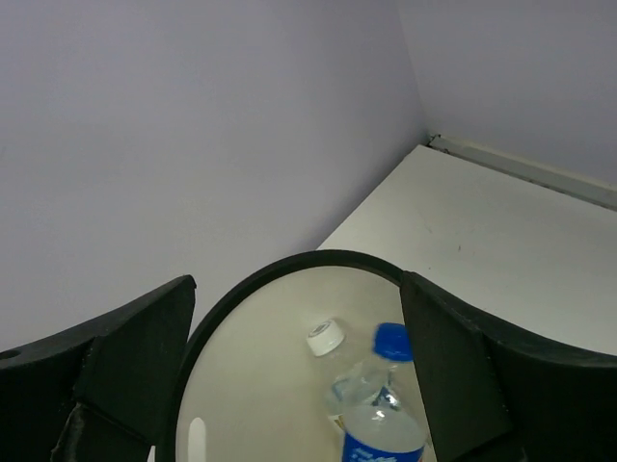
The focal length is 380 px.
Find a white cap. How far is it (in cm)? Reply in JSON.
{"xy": [326, 337], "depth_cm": 29.4}
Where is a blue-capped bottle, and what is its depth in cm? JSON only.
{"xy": [380, 415], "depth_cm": 25.4}
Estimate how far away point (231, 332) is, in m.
0.281
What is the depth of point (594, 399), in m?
0.049
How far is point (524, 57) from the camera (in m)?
0.439
